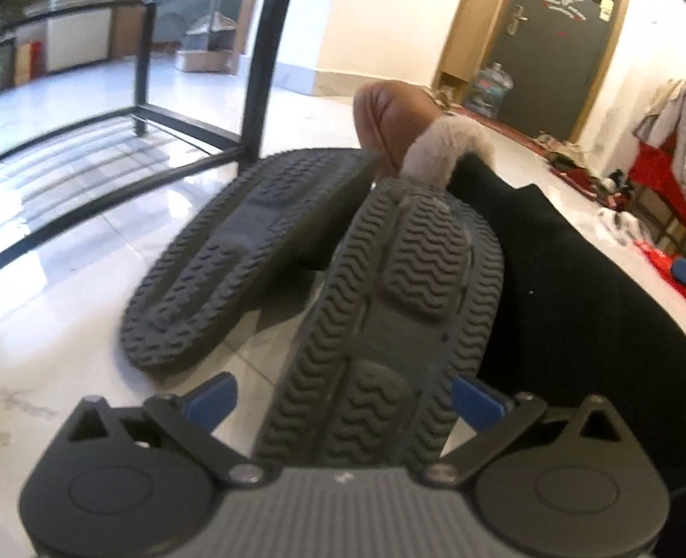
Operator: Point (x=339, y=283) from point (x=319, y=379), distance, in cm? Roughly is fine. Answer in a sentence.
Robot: It comes to 6 centimetres.
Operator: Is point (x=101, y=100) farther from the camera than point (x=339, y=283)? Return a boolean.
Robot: True
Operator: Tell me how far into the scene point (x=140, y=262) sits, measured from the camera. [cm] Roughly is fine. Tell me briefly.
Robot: Somewhere near 25 centimetres.
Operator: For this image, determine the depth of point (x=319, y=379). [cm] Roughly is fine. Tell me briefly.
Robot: 16 centimetres.
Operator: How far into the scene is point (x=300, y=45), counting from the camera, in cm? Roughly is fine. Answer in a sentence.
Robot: It's about 89 centimetres away.
